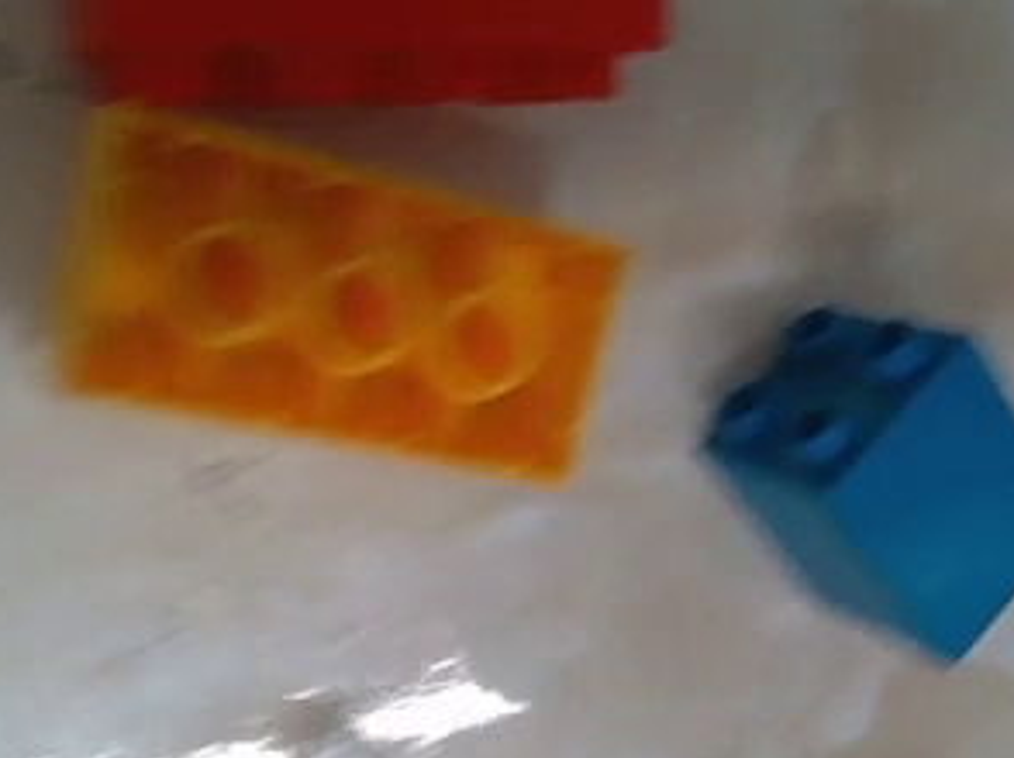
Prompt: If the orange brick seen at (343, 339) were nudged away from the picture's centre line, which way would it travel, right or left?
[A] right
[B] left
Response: B

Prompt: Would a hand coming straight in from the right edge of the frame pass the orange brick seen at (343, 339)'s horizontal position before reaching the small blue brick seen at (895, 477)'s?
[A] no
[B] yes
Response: A

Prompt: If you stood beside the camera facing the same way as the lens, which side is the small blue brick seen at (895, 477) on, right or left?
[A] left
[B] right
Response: B

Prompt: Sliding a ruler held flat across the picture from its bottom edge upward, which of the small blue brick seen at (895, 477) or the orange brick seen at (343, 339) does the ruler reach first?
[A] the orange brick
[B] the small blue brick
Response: B

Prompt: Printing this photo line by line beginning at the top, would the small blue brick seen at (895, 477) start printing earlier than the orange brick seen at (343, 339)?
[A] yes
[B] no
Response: B

